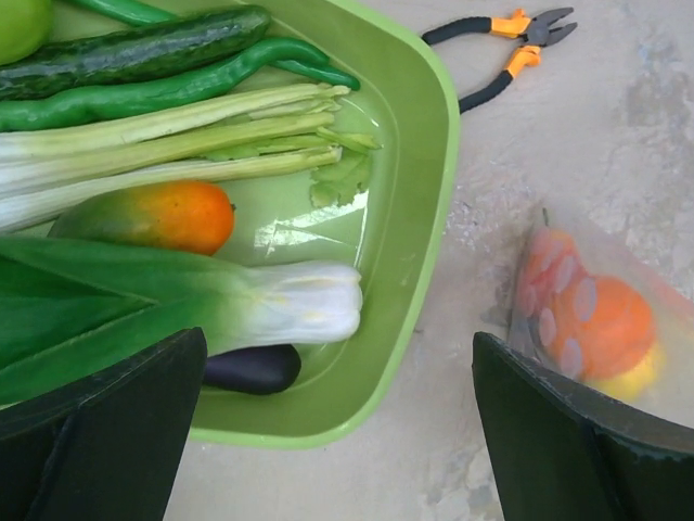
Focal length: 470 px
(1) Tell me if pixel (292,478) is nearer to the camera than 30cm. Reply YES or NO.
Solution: NO
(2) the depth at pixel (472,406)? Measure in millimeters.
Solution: It's roughly 410mm from the lens.
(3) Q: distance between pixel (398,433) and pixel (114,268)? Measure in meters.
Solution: Close to 0.270m.
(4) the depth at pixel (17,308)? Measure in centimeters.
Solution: That's 21.1cm.
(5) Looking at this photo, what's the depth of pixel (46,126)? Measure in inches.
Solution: That's 12.0in.
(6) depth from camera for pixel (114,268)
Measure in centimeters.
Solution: Close to 22.8cm.
